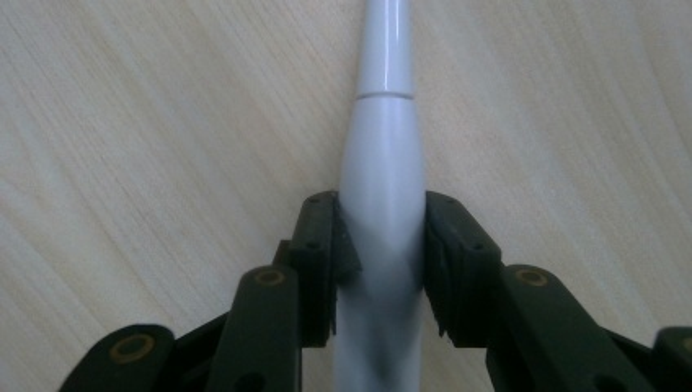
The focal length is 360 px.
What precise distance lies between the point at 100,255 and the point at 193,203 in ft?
0.119

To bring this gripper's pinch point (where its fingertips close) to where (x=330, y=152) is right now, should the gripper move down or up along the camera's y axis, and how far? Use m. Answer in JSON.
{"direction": "up", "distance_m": 0.020}

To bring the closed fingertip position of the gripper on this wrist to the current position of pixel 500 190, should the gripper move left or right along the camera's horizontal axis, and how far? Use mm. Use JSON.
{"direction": "right", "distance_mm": 41}

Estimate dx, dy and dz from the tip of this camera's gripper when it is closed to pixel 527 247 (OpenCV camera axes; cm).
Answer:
(5.2, 1.1, 0.5)

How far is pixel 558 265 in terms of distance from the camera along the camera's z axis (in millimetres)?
118

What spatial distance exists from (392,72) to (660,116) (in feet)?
0.312

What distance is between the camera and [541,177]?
0.376 ft

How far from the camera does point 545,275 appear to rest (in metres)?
0.069

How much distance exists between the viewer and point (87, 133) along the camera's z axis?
0.112 meters

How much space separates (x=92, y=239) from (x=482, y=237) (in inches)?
4.70

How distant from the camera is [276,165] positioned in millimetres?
113

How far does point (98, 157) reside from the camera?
11.3 cm

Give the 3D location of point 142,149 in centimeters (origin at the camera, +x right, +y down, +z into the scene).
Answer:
(-6.5, -1.5, 11.3)

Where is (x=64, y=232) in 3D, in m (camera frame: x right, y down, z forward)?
(-0.092, 0.012, 0.115)

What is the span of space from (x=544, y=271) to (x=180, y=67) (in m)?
0.113

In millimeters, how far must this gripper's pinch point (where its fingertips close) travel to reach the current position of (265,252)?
37

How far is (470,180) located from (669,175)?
0.215 feet

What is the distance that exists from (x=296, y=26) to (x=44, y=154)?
9.0 cm

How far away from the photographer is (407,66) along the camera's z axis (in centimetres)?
8.4

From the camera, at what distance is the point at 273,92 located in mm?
111

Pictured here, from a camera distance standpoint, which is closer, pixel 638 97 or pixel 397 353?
pixel 397 353

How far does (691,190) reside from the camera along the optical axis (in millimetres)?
116

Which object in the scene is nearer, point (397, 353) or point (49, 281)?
point (397, 353)

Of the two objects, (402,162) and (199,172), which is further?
(199,172)

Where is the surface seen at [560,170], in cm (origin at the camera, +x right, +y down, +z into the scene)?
(7.0, -0.8, 11.4)
